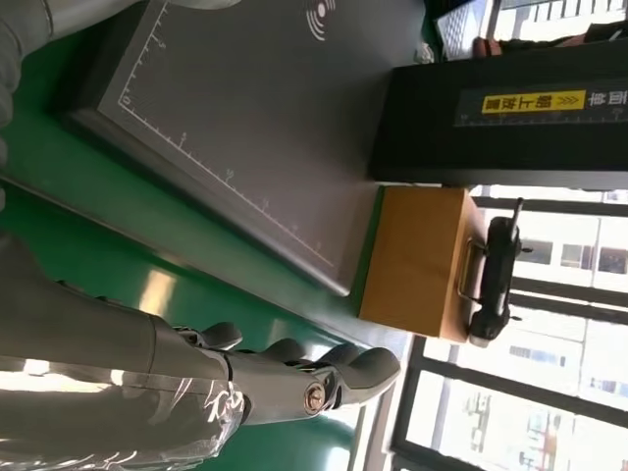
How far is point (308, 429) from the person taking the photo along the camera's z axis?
537mm

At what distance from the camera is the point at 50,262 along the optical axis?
24.1cm

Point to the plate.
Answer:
(265,118)

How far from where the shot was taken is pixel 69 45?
0.227 metres

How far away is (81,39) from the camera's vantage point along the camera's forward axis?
0.231 m
